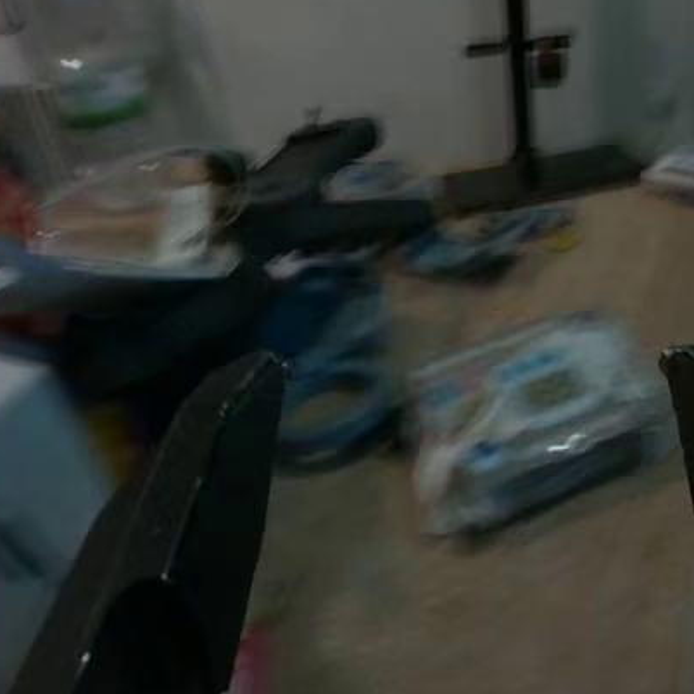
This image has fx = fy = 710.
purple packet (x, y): not visible
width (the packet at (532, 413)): 7.1 cm
